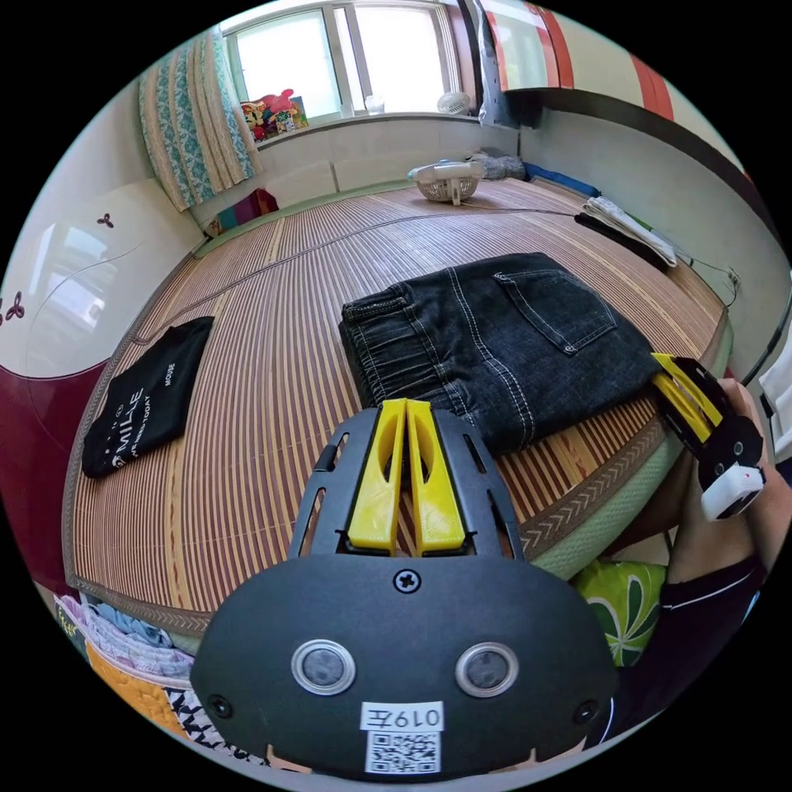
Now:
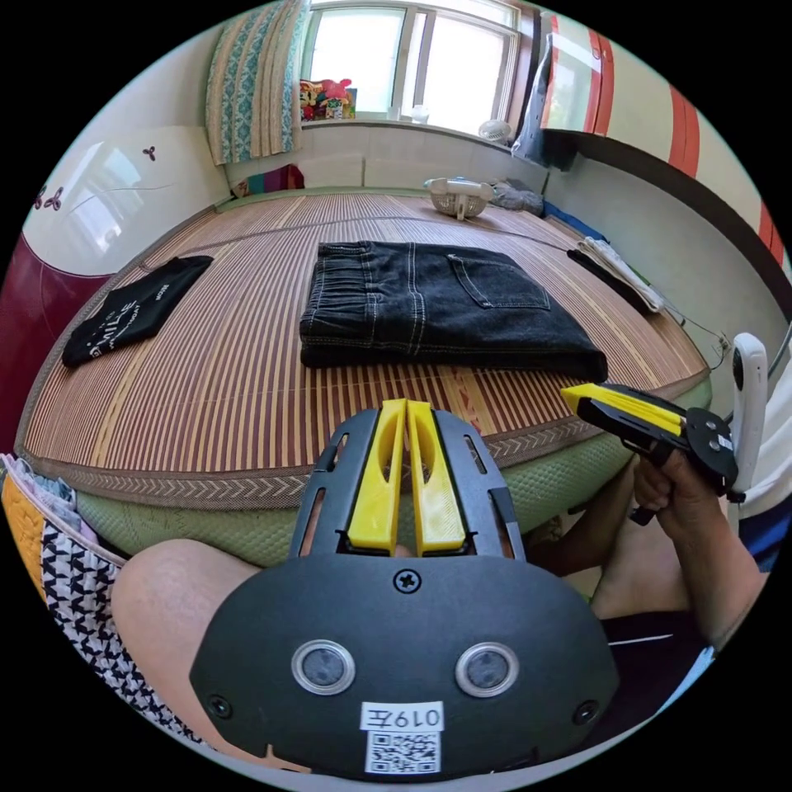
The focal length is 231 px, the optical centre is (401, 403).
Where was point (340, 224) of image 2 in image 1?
[342, 243]
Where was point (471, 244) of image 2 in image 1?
[491, 237]
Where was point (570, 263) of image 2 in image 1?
[584, 231]
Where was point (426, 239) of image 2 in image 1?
[445, 242]
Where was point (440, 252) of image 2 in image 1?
[486, 274]
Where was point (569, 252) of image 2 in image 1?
[576, 217]
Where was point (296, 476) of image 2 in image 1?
hidden
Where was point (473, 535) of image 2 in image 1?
on the gripper
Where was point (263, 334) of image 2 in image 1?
[325, 423]
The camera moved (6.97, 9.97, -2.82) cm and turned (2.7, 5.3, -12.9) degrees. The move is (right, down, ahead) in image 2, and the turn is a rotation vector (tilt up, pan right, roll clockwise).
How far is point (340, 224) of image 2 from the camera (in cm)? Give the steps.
Match in image 1: (342, 243)
Lens distortion: too large to triangulate
Depth by eye ≈ 54.4 cm
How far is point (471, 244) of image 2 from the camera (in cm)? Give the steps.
Match in image 1: (491, 237)
Lens distortion: too large to triangulate
Depth by eye ≈ 52.7 cm
